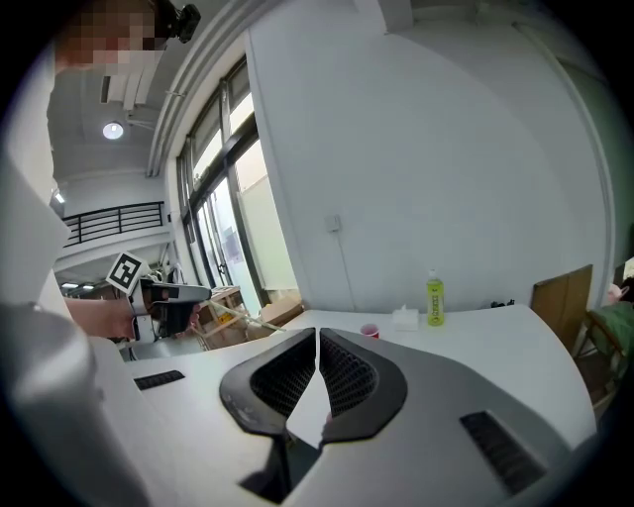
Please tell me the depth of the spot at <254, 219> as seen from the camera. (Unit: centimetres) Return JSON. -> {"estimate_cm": 157.4}
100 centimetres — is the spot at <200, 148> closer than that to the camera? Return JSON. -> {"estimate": false}
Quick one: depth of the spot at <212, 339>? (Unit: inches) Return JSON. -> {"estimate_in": 44.0}
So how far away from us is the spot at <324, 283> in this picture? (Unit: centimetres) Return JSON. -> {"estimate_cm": 91.6}
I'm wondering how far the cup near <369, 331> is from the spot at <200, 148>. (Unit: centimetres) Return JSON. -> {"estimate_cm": 388.2}
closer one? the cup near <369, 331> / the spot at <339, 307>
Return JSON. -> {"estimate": "cup near <369, 331>"}
